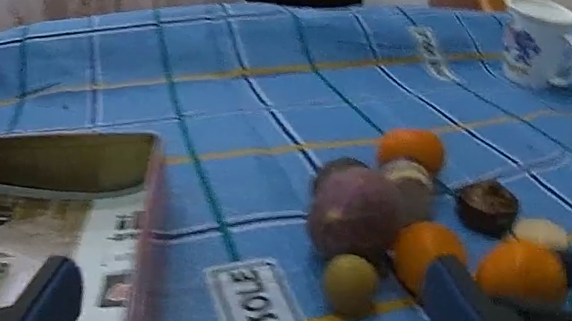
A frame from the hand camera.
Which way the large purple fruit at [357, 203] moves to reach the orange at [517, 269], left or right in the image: right.
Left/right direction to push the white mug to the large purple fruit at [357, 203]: left.
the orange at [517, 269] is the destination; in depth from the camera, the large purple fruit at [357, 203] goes closer
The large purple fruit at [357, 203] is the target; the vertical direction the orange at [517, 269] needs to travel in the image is up.
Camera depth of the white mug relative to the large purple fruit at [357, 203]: farther.
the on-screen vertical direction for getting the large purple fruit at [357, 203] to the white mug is up
